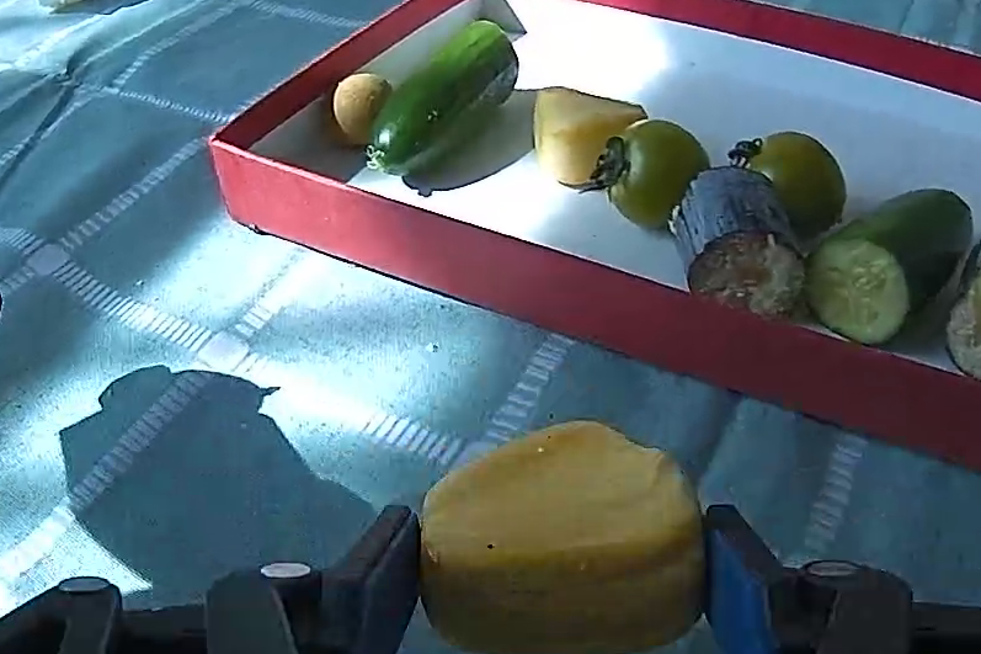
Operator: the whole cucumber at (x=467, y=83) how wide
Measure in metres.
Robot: ~0.031 m
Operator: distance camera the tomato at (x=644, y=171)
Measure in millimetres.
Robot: ~284 mm
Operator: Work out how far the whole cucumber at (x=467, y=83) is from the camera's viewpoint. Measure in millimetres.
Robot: ~325 mm
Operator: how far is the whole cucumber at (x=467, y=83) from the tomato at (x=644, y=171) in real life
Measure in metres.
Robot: ~0.082 m
